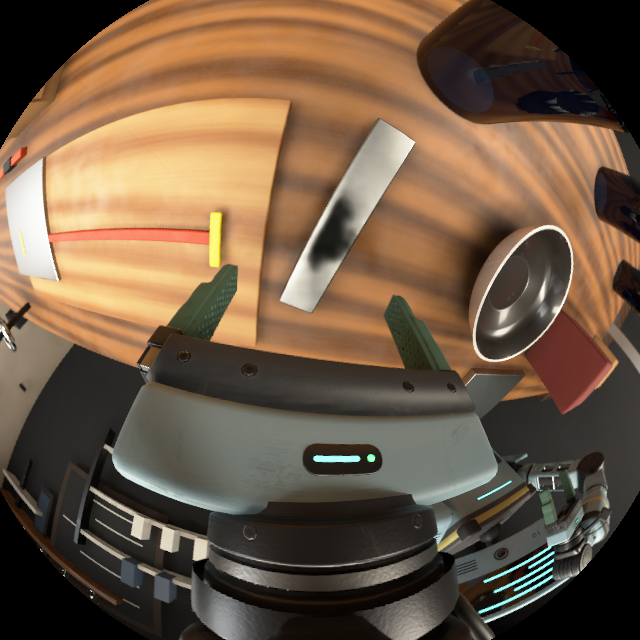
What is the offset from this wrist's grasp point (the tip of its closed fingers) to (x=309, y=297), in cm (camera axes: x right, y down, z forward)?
(-0.7, 0.0, 4.6)

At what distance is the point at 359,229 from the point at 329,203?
0.031 meters

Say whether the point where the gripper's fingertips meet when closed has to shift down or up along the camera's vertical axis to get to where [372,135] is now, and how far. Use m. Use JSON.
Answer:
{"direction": "up", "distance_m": 0.113}

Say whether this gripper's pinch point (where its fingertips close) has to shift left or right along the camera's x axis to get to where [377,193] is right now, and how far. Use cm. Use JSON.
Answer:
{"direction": "right", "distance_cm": 4.6}

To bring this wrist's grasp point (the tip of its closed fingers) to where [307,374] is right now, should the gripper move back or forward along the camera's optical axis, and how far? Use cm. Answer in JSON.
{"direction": "back", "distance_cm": 8.9}

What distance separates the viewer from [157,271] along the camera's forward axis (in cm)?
17.4

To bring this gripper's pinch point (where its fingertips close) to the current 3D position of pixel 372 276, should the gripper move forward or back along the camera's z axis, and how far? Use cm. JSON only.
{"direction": "forward", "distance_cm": 4.8}

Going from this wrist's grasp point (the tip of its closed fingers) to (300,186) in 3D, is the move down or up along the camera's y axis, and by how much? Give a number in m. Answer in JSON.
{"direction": "up", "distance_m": 0.085}

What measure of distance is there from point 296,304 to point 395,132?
171mm

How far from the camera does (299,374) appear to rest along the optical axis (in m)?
0.061

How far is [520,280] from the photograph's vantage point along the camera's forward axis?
0.624 feet

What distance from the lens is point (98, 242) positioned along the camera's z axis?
142 millimetres

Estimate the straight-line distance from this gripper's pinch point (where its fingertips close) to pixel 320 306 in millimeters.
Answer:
67

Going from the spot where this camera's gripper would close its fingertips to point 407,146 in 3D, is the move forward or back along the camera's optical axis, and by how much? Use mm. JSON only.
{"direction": "back", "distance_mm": 33}

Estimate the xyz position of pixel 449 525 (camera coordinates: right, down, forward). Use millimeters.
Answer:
(301, 477, 279)

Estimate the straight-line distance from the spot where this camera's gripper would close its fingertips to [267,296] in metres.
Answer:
0.076

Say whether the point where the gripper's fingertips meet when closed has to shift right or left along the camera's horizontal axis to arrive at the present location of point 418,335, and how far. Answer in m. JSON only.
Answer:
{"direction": "right", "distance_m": 0.060}

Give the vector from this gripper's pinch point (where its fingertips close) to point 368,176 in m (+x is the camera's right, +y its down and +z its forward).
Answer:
(0.039, -0.086, -0.017)

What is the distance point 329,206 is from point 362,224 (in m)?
0.030

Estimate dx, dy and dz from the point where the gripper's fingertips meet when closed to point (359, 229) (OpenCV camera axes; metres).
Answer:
(0.034, -0.051, 0.009)
